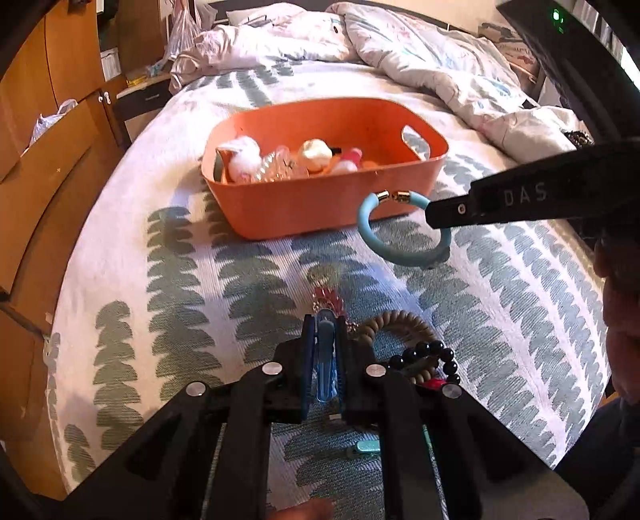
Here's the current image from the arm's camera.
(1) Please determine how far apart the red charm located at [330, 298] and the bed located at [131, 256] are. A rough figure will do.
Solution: 18 centimetres
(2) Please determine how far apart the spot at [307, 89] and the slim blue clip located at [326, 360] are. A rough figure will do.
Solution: 55 centimetres
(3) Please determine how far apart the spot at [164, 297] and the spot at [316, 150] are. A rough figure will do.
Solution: 19 centimetres
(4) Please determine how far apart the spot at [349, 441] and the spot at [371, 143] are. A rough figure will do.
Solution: 30 centimetres
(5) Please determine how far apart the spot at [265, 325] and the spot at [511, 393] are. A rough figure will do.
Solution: 19 centimetres
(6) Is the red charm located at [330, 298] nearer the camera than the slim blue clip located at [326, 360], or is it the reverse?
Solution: the slim blue clip
